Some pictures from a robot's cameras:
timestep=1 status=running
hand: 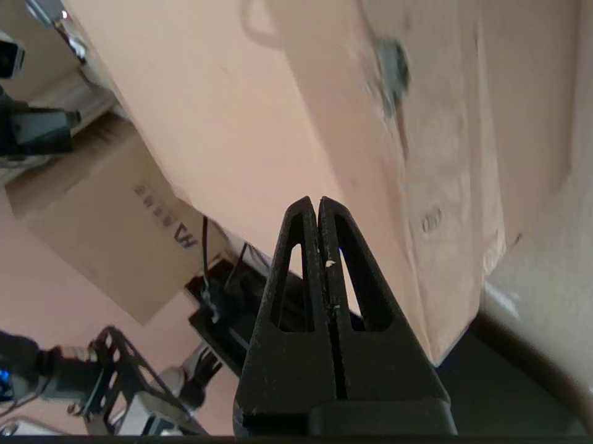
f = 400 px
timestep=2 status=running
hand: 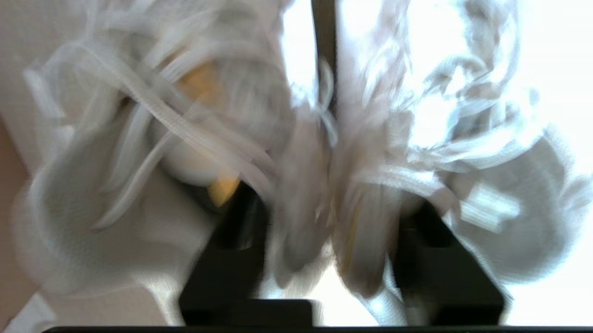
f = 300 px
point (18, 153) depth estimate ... 212 millimeters.
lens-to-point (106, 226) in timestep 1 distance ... 1064 millimeters.
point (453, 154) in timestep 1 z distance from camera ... 154 millimeters.
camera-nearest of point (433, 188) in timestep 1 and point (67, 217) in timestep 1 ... Point (433, 188) in timestep 1.
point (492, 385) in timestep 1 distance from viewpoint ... 410 millimeters.
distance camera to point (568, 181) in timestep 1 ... 279 millimeters.
